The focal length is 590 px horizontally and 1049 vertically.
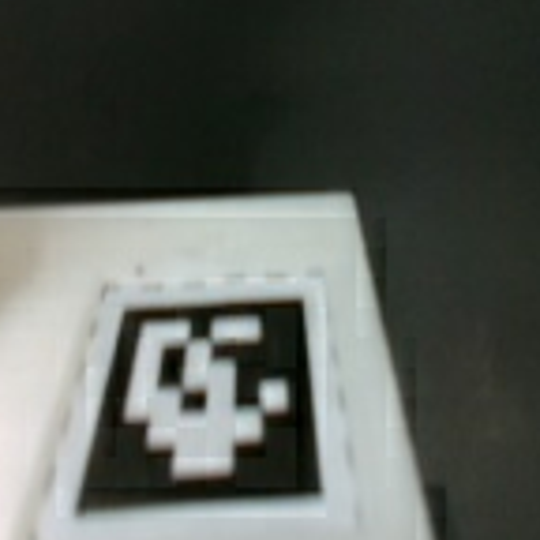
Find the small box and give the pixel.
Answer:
(204, 399)

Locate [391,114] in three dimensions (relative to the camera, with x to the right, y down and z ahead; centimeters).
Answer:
(2.6, -1.9, 12.5)

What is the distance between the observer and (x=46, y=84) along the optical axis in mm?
122

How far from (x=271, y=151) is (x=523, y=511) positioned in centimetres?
8.2

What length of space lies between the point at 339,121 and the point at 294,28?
15 mm

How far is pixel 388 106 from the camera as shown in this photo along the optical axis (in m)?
0.125

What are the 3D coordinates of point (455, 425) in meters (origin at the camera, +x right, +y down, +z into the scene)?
(0.044, 0.021, 0.143)

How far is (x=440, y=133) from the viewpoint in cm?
12.6

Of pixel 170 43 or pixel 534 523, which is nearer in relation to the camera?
pixel 170 43

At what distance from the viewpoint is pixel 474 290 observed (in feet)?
0.443

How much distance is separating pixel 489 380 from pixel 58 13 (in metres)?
0.106

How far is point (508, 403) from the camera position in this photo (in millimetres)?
142

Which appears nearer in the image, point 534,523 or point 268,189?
point 268,189

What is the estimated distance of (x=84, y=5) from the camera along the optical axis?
4.66 inches

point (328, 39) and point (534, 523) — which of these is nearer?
point (328, 39)

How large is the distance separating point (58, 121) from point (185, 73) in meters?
0.027

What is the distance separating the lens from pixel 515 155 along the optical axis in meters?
0.128

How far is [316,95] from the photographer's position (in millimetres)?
124
